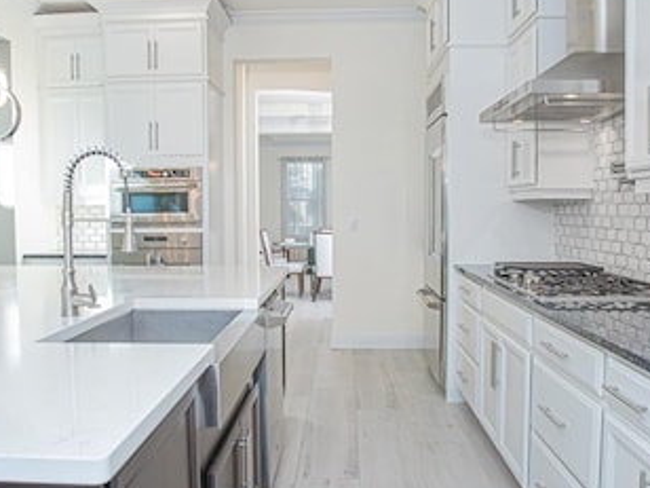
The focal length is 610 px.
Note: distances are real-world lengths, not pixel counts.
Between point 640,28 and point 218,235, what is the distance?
12.6 feet

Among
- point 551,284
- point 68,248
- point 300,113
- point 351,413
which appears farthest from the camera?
point 300,113

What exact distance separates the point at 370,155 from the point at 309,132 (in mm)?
5300

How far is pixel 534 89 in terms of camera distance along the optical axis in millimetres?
2583

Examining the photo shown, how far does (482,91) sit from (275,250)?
708 centimetres

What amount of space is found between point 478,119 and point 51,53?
365 cm

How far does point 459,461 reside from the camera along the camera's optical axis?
3028 mm

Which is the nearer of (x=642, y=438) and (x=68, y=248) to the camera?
(x=642, y=438)

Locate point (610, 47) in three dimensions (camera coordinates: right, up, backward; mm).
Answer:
(1096, 753, -2391)

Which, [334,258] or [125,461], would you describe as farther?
[334,258]

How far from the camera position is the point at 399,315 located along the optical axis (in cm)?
549

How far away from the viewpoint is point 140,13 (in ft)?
15.9

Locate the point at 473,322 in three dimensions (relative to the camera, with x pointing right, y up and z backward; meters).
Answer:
(0.81, -0.43, -3.37)

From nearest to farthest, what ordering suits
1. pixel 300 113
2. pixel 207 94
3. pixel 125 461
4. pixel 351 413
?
1. pixel 125 461
2. pixel 351 413
3. pixel 207 94
4. pixel 300 113

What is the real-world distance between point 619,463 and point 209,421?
107cm

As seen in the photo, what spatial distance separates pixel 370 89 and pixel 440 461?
3.38 metres

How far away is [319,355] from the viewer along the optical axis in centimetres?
522

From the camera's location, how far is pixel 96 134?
204 inches

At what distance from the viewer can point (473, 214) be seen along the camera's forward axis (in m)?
3.92

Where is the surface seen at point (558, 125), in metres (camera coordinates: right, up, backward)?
(1.24, 0.63, -3.31)

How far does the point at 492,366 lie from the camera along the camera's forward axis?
293cm

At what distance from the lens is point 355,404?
391 cm

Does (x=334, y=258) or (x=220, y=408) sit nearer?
(x=220, y=408)
